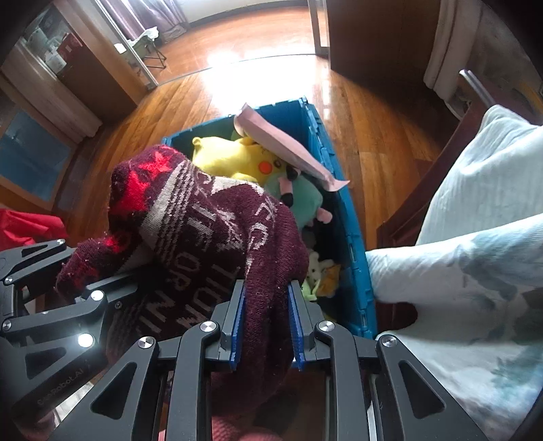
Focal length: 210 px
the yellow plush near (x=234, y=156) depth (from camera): 38 cm
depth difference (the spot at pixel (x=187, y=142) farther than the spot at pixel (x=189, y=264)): 41 cm
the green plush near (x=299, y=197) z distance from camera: 32 cm
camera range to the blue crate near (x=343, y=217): 33 cm
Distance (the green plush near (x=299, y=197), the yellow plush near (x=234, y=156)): 16 cm
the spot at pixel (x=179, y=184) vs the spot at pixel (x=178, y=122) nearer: The spot at pixel (x=179, y=184)
